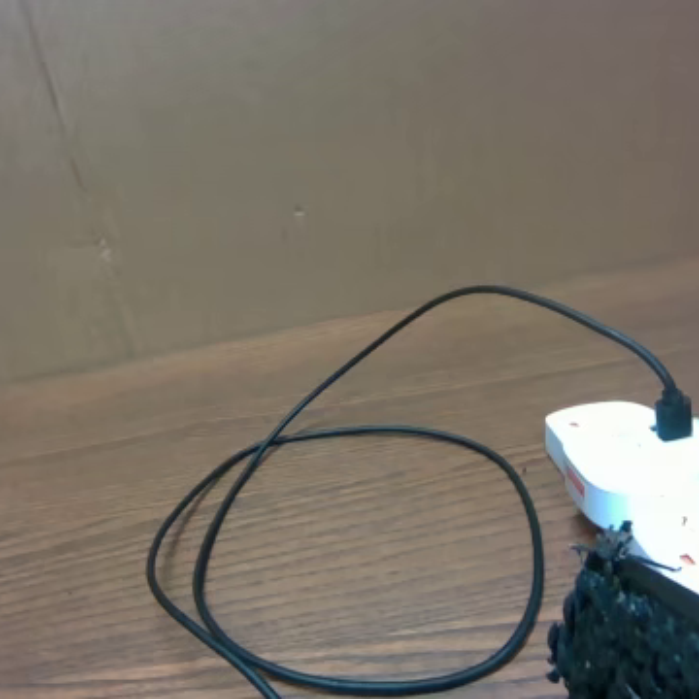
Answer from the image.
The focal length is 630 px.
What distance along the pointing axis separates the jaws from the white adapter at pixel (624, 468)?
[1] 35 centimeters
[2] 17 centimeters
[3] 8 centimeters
2
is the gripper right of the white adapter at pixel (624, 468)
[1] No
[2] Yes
1
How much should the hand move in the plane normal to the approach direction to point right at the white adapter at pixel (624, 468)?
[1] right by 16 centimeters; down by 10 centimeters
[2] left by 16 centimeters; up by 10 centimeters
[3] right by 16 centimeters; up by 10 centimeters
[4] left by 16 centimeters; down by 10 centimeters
1
